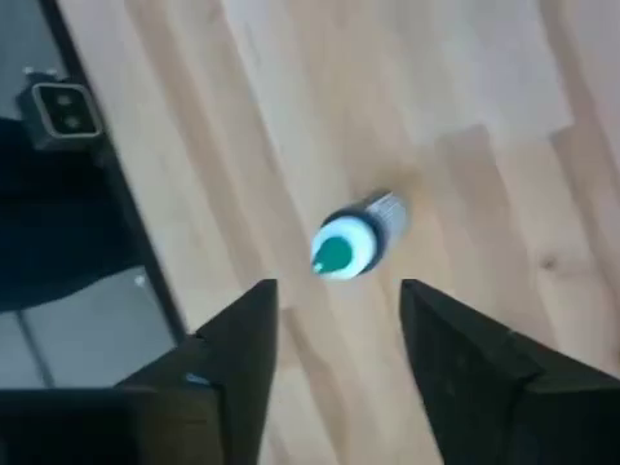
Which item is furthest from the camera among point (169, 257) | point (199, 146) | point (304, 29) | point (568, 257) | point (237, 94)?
point (169, 257)

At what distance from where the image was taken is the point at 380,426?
31.2 cm

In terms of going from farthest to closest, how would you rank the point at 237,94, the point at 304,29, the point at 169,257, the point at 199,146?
the point at 169,257
the point at 199,146
the point at 237,94
the point at 304,29

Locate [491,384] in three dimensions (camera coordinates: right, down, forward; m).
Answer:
(0.030, 0.025, 0.070)

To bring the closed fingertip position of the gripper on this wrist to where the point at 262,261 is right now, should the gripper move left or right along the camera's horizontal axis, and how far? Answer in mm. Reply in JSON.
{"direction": "left", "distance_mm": 46}

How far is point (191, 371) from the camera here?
0.062 meters

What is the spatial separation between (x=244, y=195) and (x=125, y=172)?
116 mm

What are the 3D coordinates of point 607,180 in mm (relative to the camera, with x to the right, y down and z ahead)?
(163, -29, 229)

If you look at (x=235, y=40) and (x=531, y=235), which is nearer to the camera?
(x=531, y=235)

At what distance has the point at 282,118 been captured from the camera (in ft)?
0.959

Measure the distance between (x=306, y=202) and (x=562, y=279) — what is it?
0.548 feet

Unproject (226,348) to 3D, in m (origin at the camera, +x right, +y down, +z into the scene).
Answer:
(-0.014, 0.019, 0.070)

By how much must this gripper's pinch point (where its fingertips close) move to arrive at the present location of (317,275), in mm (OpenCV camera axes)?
(-5, 13, 198)

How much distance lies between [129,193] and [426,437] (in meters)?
0.303

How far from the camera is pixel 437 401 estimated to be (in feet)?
0.303

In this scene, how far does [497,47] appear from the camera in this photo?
23.6 centimetres

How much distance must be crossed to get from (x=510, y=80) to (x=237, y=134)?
18.2 centimetres

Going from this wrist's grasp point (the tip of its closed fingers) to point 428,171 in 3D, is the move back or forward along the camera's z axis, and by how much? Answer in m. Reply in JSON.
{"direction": "forward", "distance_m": 0.154}

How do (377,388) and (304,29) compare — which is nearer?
(304,29)

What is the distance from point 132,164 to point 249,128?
116 mm

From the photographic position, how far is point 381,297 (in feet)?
0.957

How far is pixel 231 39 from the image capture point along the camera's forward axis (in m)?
0.294

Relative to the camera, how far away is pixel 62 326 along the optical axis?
1088mm

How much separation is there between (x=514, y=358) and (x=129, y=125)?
0.346 meters

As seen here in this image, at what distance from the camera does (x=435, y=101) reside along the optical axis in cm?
25.3

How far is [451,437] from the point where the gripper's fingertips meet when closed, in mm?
38
